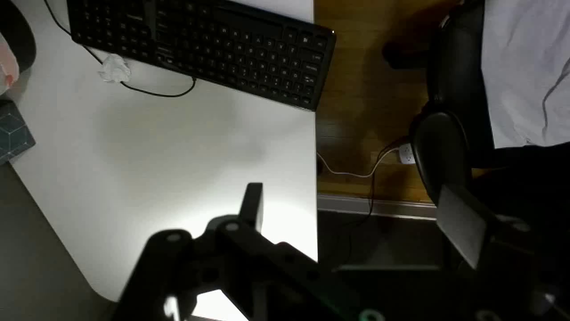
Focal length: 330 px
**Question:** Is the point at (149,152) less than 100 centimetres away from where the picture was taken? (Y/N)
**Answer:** Y

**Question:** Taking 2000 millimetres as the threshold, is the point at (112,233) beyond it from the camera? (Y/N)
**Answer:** N

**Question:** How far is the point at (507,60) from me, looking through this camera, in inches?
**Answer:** The depth is 28.5 inches.

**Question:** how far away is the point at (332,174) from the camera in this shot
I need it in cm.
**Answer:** 159.7 centimetres from the camera.

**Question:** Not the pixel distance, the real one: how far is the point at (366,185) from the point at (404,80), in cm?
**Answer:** ~54.3 centimetres

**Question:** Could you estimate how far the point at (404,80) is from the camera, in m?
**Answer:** Maybe 1.271 metres.

